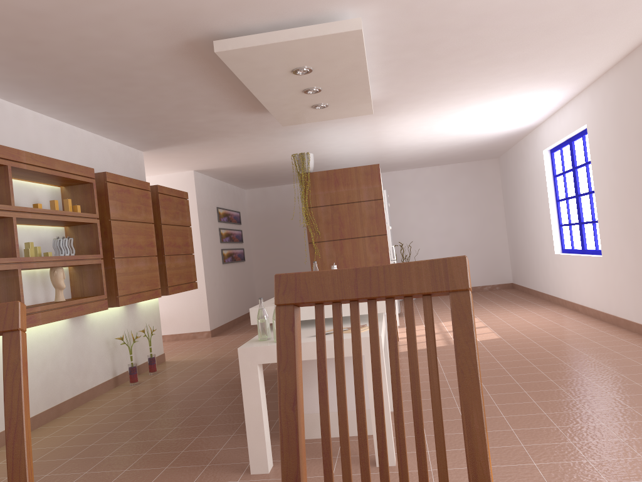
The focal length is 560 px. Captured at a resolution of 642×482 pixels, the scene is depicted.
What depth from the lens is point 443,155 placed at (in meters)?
9.51

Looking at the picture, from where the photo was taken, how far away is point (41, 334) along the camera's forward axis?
4361 millimetres

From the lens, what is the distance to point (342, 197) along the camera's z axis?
20.6 feet

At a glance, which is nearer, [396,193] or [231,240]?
[231,240]

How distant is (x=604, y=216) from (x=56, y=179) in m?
5.21

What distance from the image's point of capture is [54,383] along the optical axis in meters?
4.47

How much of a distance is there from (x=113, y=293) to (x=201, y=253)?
3385 mm

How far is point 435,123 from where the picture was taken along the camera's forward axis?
680cm

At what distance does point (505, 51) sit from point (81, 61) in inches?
123

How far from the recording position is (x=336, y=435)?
3.26 meters

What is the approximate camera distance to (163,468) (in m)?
3.06

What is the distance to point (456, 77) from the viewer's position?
4.94 meters

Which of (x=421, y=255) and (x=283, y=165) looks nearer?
(x=283, y=165)

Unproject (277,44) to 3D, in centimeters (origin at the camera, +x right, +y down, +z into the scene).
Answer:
(-26, -118, 335)

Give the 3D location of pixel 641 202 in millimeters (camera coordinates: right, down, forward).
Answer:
(2821, -339, 4891)

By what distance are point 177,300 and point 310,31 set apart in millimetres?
5838

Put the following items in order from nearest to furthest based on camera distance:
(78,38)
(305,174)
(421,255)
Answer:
(78,38) < (305,174) < (421,255)

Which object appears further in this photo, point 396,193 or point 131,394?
point 396,193

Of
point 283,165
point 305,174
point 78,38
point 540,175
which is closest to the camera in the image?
point 78,38

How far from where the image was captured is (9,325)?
1.04 metres

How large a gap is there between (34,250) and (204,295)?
429 cm

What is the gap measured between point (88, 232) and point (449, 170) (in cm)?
765

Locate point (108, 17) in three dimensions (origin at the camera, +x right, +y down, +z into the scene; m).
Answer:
(-1.17, -1.23, 3.06)
